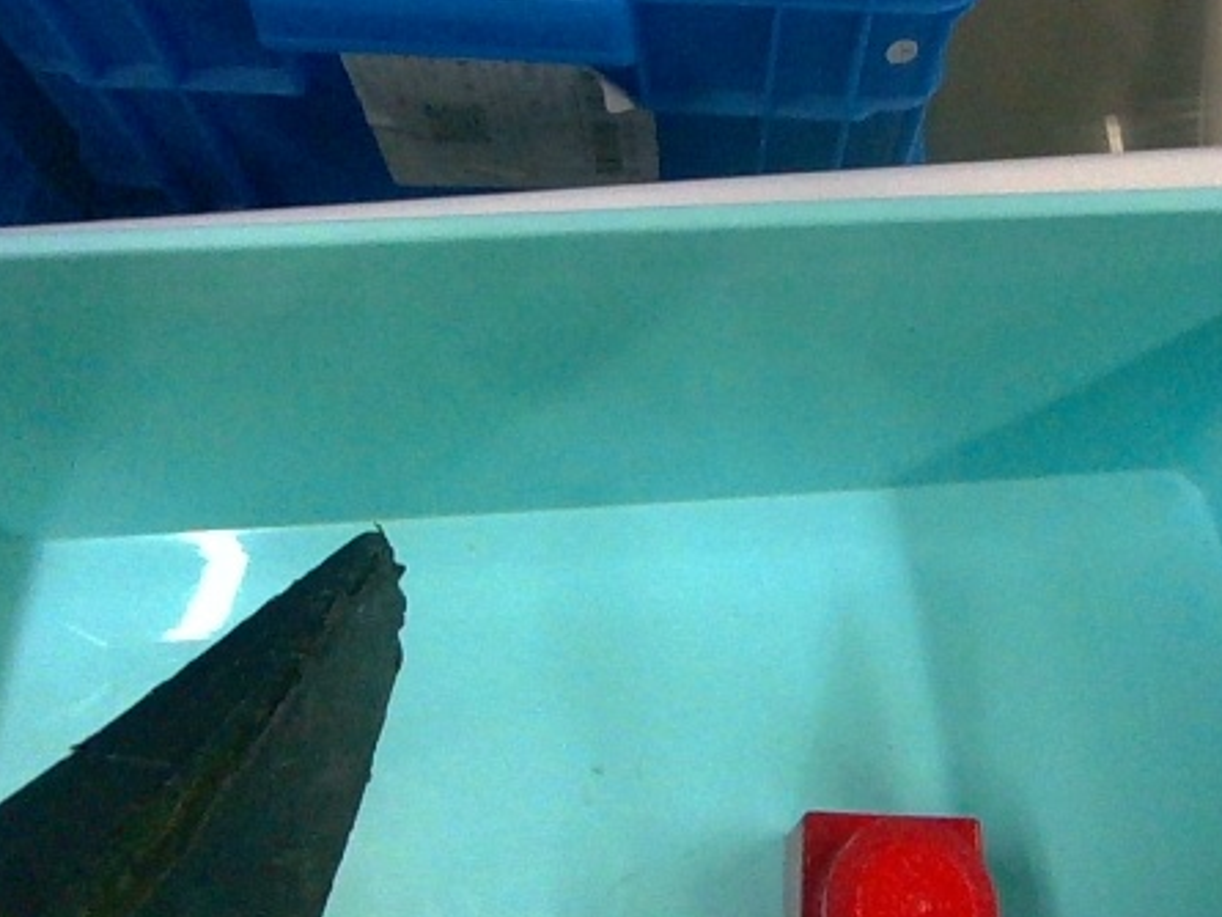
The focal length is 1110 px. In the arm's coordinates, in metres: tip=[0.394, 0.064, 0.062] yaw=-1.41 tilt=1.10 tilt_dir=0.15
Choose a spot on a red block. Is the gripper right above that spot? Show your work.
Red block: pixel (899, 890)
Where the gripper would land: (778, 828)
Offset right in the picture ≈ 0.016 m
Offset up in the picture ≈ -0.017 m
Picture right, in the arm's axes = (cos(yaw), sin(yaw)) = (cos(-1.41), sin(-1.41)) = (0.160, -0.987)
Picture up, in the arm's axes = (-sin(yaw), cos(yaw)) = (0.987, 0.160)
Move = offset right × picture right + offset up × picture up = 0.016 × (0.160, -0.987) + (-0.017) × (0.987, 0.160) = (-0.014, -0.019) m
Target = tip + move = (0.394, 0.064) + (-0.014, -0.019) = (0.380, 0.045) m
Distance to move = √((-0.014)² + (-0.019)²) = 0.024 m
Lined up (within 0.02 m)? 0.024 ≥ 0.02, so no
